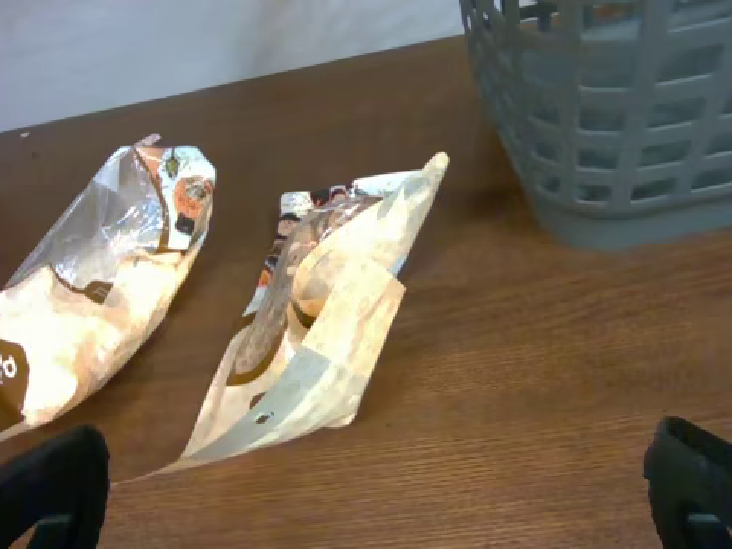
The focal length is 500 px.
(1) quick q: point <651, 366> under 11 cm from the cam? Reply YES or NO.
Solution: NO.
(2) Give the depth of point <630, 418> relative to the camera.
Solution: About 0.216 m.
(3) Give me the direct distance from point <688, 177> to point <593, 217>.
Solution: About 0.048 m.
